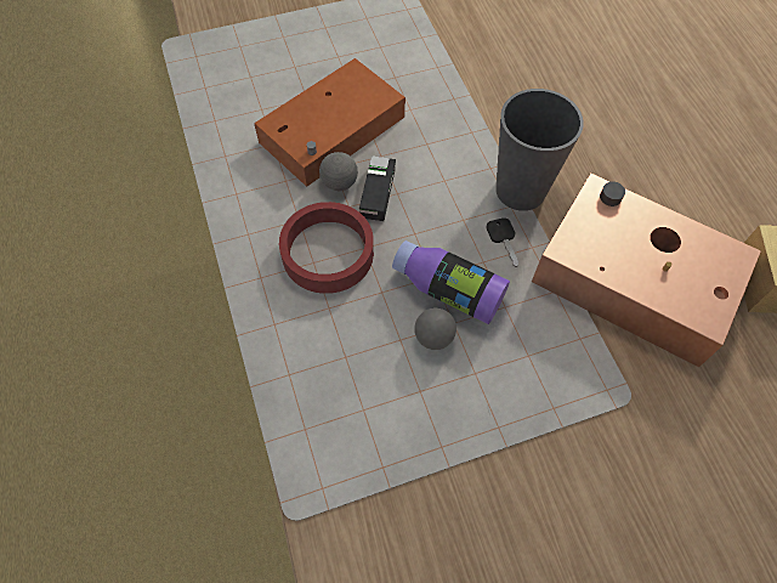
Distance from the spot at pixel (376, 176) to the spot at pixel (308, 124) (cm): 9.4
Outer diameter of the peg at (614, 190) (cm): 2.1
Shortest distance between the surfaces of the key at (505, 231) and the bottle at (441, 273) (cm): 3.7
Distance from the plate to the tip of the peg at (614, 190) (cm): 1.1
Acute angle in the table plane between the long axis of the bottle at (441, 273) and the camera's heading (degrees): 61
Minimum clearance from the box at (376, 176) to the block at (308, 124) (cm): 2.6
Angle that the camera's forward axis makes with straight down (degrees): 29
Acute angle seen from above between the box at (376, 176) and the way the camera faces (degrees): 9
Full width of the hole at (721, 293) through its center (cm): 1.3
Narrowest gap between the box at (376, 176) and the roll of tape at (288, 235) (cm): 0.7
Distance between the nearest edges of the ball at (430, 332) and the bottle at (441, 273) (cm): 1.0
